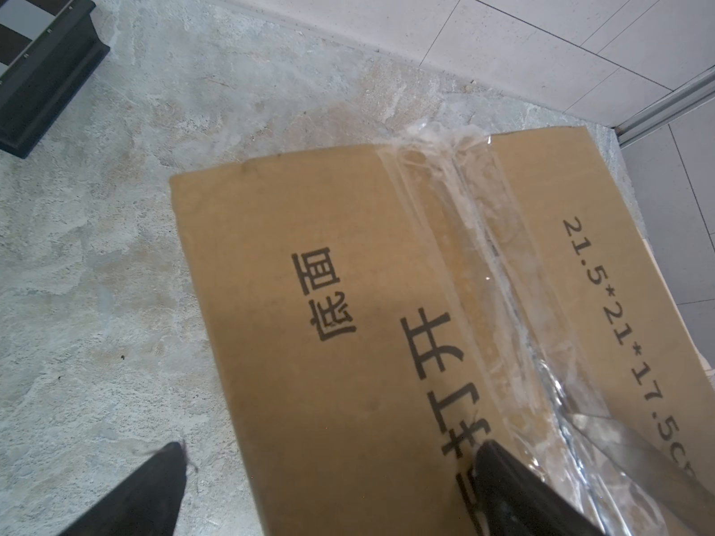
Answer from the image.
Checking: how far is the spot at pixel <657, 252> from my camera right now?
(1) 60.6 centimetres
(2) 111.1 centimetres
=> 1
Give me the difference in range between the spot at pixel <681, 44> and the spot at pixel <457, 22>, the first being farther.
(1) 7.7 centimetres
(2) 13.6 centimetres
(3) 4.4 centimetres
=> 1
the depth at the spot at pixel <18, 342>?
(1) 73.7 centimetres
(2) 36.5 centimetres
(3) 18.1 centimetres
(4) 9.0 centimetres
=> 3
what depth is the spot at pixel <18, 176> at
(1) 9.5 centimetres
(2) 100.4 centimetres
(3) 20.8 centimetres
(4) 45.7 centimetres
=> 3
